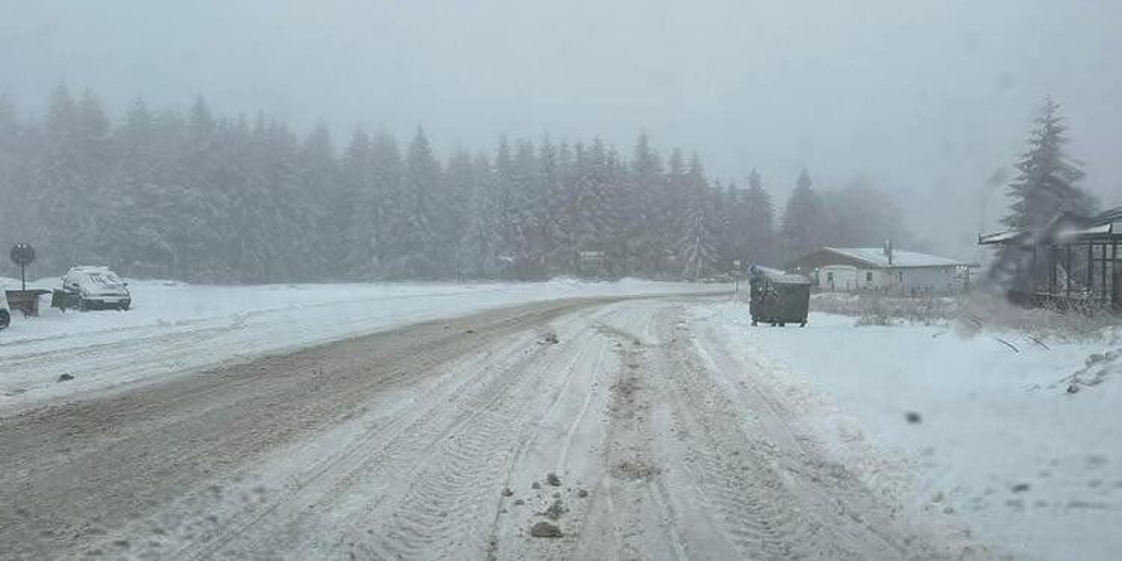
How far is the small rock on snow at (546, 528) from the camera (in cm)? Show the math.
Endpoints: (530, 531), (562, 532)
Physical size ≈ 20.3 cm
Size in the image = √((562 − 530)² + (532 − 531)²) = 32 px
Focal length ≈ 810 px
Depth = focal length × physical size / size in the image = 810 × 20.3 / 32 = 513.8 cm
